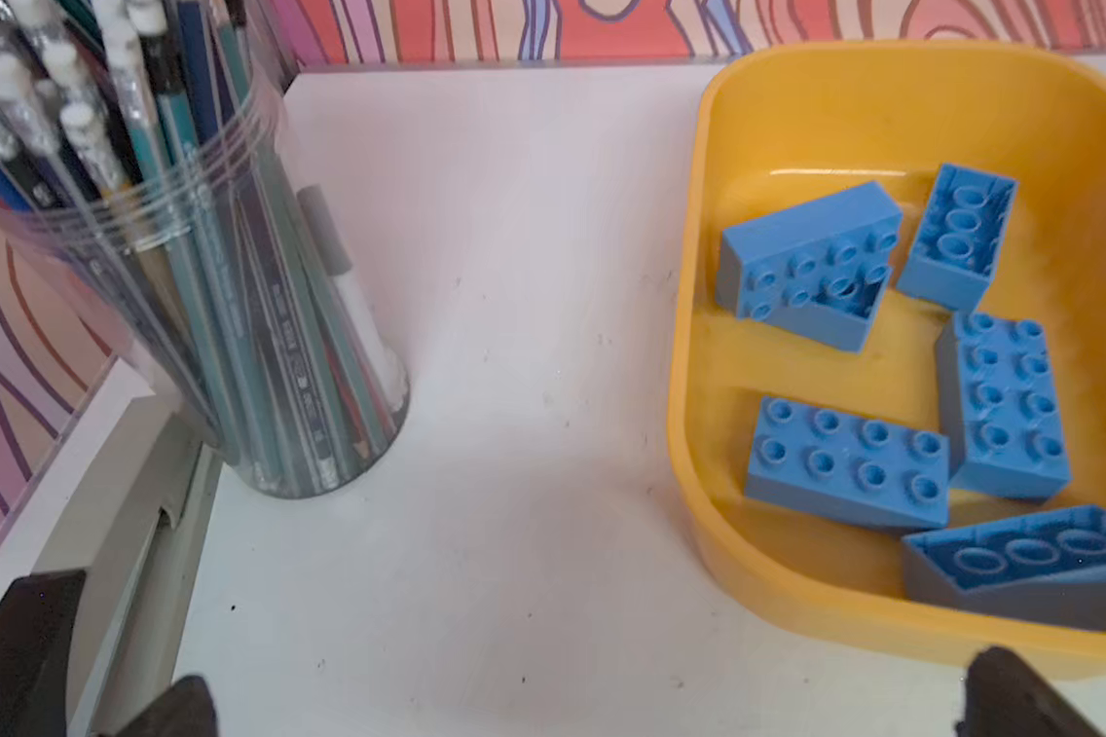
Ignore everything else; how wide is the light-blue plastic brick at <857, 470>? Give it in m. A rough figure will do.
0.04 m wide.

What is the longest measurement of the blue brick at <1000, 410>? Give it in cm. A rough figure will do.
7 cm or so.

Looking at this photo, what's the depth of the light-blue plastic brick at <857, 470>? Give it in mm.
Looks like 226 mm.

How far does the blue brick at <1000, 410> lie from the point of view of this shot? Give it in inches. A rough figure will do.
Roughly 9 in.

